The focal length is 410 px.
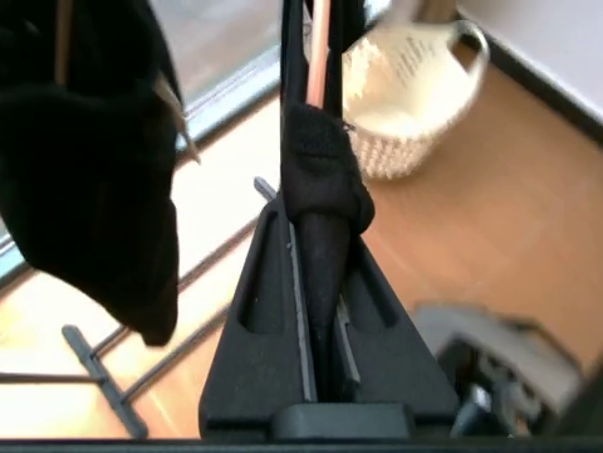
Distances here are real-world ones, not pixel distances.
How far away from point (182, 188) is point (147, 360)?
1.865ft

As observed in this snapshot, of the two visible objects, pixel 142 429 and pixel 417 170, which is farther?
pixel 417 170

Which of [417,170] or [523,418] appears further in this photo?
[417,170]

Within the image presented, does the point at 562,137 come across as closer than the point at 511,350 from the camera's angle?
No

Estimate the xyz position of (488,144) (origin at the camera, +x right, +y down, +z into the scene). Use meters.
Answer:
(0.655, -0.292, 1.484)

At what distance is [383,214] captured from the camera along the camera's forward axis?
54.37 inches

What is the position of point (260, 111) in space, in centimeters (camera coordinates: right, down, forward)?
(-15.4, -42.4, 149.0)

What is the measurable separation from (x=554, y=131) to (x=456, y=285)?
689mm

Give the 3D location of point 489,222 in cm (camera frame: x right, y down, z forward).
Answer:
(61.5, -1.6, 138.5)

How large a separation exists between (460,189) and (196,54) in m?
0.98

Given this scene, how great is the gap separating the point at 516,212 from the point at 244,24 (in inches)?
42.78

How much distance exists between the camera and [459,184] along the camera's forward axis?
142.9cm

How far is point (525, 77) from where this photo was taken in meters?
1.51

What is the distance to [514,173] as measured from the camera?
1446 mm

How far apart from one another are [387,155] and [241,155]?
0.51 m

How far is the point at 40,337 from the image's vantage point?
1217 mm

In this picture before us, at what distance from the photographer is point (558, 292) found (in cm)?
130.3

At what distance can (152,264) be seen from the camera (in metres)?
0.45

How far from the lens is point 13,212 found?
0.25 meters

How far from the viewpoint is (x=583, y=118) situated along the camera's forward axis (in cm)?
144.1

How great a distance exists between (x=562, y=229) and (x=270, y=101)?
1.08 metres
